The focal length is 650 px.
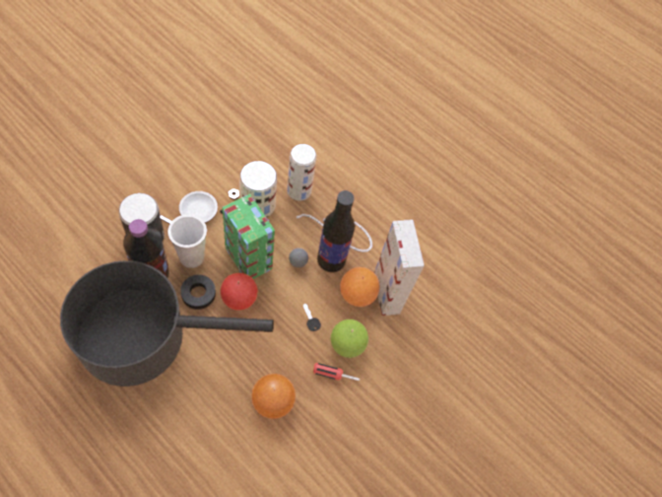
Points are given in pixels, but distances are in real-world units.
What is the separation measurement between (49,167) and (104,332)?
41.2 cm

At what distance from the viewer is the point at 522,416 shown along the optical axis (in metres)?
1.214

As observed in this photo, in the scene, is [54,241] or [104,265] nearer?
[104,265]

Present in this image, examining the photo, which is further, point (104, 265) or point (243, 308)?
point (243, 308)

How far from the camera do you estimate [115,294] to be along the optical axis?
4.059ft

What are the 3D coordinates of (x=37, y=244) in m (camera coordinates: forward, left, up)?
(1.275, 0.587, 0.009)

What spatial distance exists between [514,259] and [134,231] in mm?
776

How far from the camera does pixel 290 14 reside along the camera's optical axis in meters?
1.664

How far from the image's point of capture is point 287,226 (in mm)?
1357

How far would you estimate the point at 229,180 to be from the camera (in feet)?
4.581

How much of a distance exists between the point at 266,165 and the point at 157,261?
292mm

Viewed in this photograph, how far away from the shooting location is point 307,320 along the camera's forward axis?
1256mm

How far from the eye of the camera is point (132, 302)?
4.045ft

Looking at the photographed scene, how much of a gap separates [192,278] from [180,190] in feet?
0.727

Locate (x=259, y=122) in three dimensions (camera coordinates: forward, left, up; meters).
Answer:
(1.482, 0.164, 0.289)

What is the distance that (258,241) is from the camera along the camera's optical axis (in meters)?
1.166

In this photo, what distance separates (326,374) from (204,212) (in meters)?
0.429

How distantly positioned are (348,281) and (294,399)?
0.249 metres

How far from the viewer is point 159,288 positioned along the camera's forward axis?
1.212 metres

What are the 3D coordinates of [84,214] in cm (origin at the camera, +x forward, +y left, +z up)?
(131.8, 50.9, 7.0)
